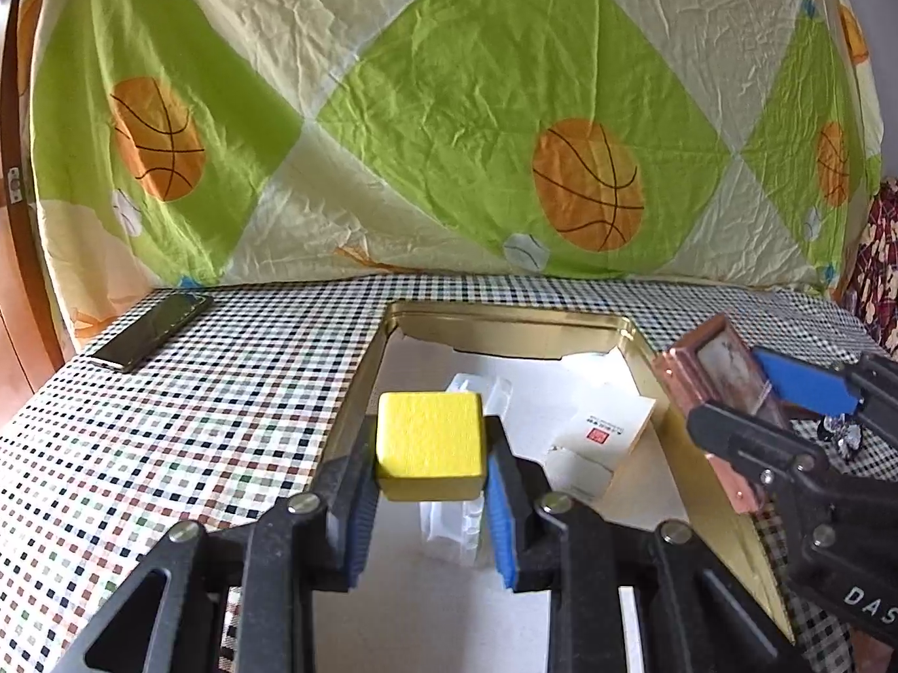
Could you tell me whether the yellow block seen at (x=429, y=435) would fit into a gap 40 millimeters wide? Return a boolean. True
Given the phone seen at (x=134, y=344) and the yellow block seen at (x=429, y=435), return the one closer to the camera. The yellow block.
